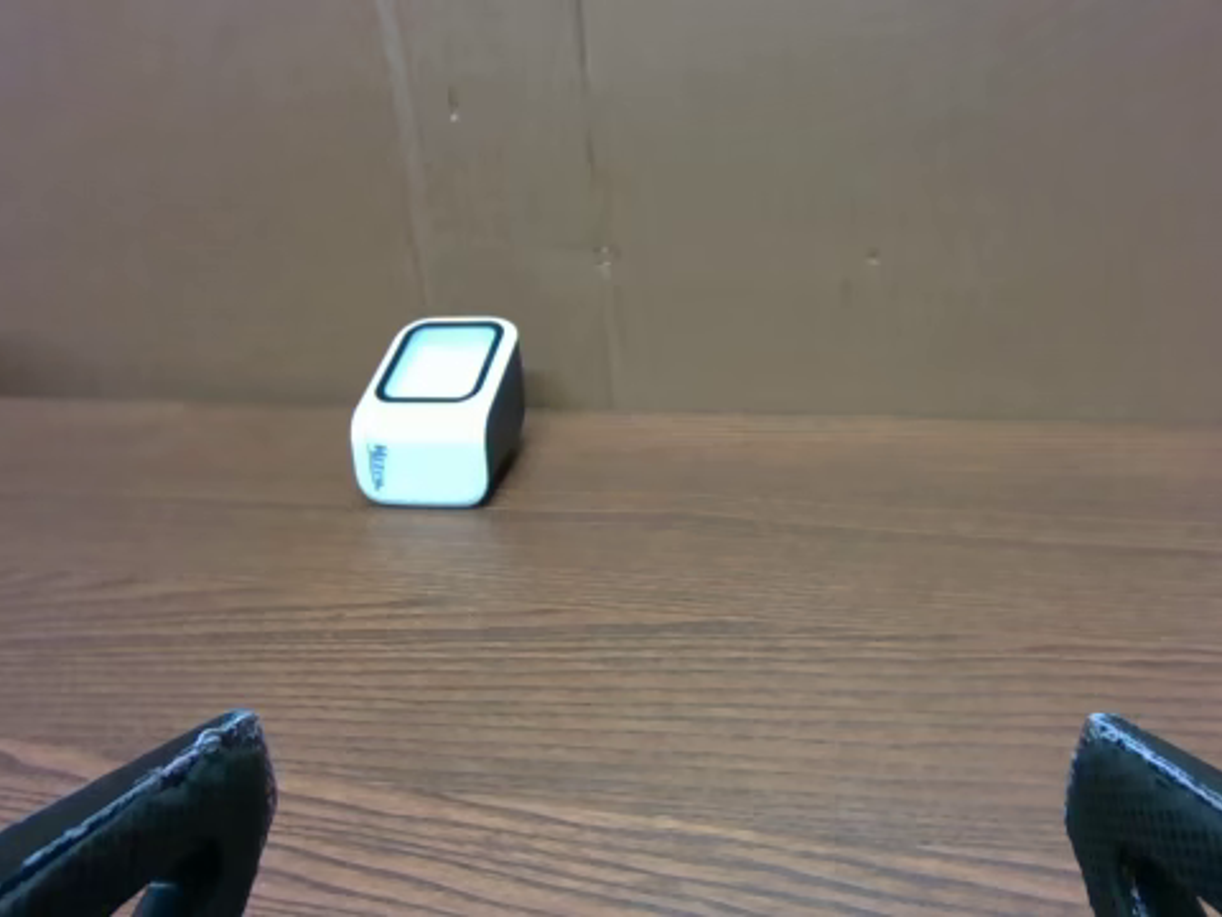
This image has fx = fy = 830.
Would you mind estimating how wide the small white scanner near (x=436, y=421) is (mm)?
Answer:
110 millimetres
